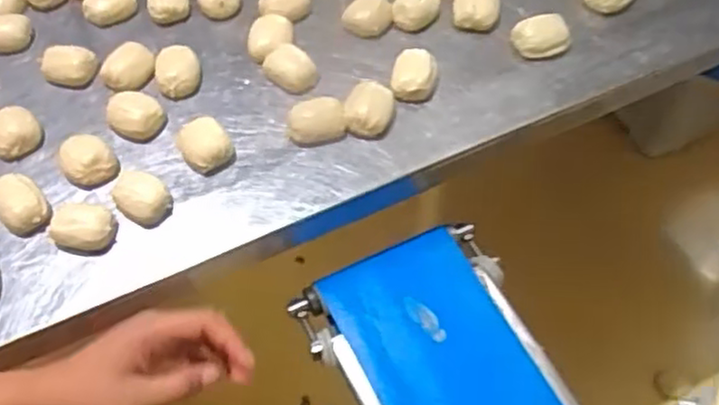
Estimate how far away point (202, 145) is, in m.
0.685
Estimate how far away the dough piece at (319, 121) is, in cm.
71.6
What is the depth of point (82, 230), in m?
0.641
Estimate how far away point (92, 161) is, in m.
0.685
